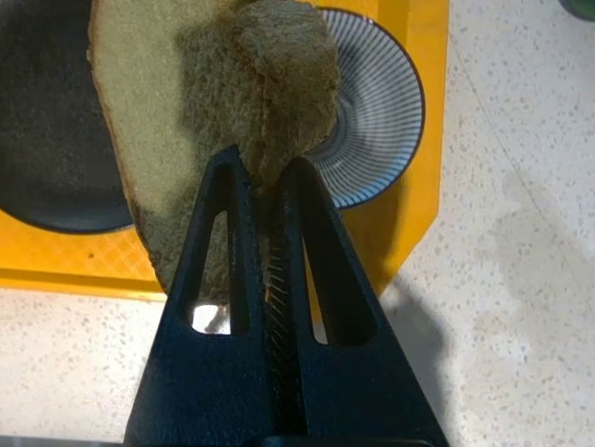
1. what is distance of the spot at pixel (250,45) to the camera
115 millimeters
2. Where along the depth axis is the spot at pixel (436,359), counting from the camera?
400 millimeters
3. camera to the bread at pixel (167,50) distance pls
152 millimeters
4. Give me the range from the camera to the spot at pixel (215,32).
128 millimeters
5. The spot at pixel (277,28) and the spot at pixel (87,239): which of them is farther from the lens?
the spot at pixel (87,239)
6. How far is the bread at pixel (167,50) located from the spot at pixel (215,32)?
29 millimeters
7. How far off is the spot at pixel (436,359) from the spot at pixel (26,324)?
274 millimeters
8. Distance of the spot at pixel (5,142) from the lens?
355 millimeters
